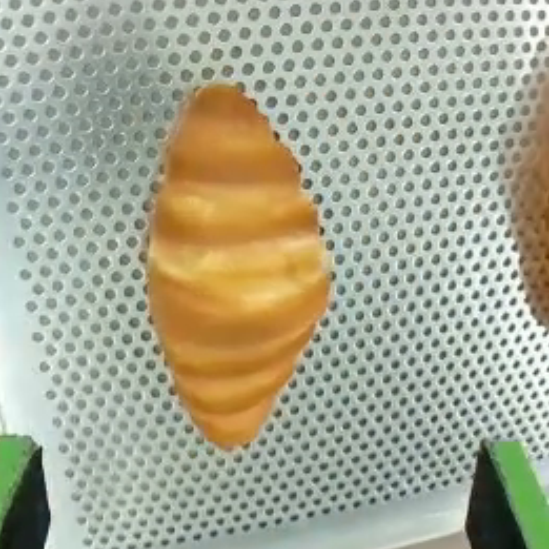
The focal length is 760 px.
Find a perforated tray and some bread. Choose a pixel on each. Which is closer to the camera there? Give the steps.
Perforated tray: pixel (415, 38), depth ≈ 29.8 cm
Bread: pixel (238, 270), depth ≈ 26.4 cm
Comparison: 26.4 < 29.8
Answer: bread
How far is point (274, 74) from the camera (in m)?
0.290
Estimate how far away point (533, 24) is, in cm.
30.5
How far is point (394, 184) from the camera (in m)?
0.315
